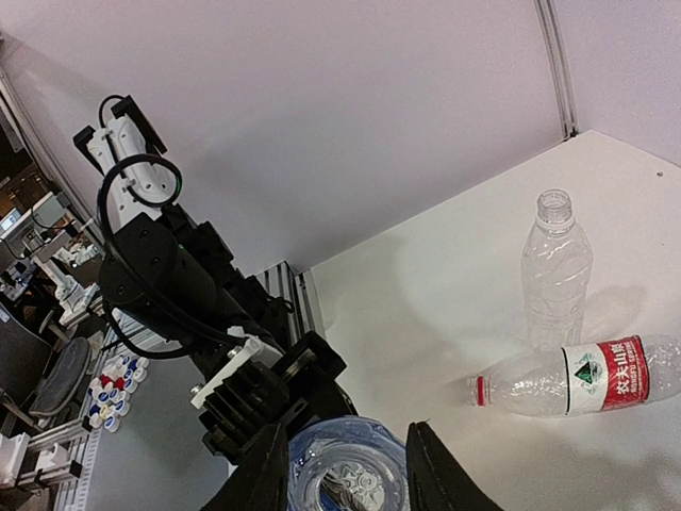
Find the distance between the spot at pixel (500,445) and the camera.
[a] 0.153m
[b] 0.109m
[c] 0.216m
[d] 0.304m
d
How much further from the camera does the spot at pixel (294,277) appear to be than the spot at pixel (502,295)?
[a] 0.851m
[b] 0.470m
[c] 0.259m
c
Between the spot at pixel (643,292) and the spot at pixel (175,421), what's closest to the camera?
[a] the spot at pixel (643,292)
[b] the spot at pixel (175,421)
a
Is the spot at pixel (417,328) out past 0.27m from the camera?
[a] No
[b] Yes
b
